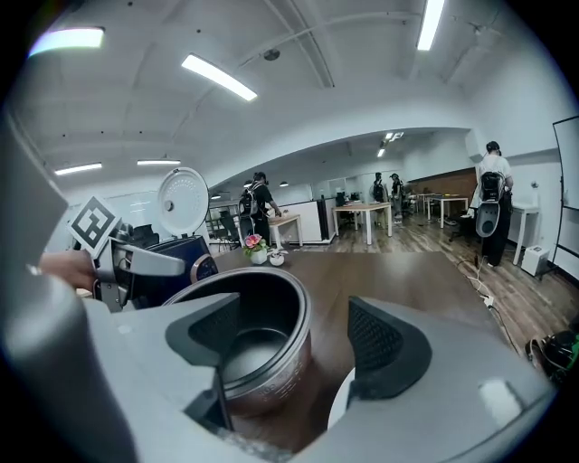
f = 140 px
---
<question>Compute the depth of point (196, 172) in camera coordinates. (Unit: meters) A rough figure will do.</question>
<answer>0.4 m</answer>
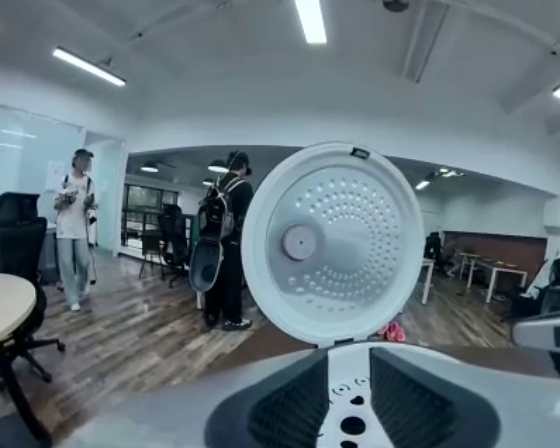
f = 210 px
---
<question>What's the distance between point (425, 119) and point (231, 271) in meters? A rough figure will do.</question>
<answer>3.0 m</answer>
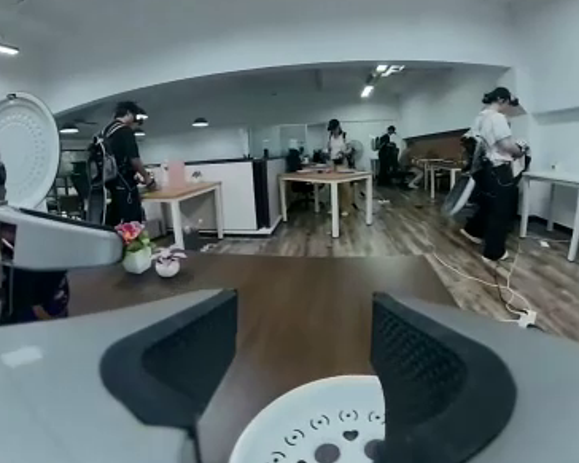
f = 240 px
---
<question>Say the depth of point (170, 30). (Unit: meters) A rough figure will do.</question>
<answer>2.4 m</answer>
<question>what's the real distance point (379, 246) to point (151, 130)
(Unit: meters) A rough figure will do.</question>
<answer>6.1 m</answer>
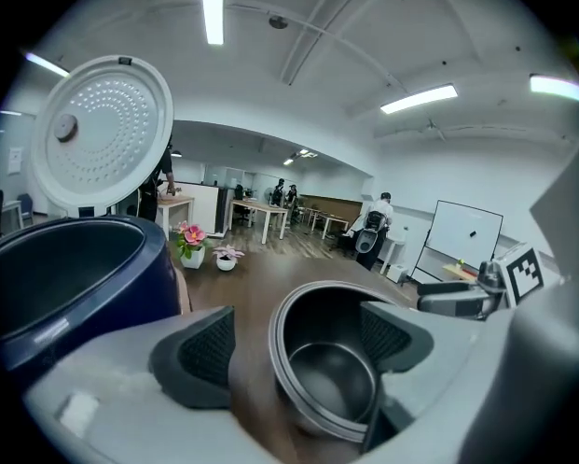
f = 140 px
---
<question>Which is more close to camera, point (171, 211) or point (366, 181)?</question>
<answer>Point (171, 211)</answer>
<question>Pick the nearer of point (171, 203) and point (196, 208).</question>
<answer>Point (171, 203)</answer>
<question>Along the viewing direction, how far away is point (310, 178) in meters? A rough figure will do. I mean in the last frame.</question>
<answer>5.4 m</answer>
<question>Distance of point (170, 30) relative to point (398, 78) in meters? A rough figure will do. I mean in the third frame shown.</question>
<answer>4.7 m</answer>
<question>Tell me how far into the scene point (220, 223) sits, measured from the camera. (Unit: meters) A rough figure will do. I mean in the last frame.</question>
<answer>2.6 m</answer>
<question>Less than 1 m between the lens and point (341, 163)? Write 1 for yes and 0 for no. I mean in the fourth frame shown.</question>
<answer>0</answer>
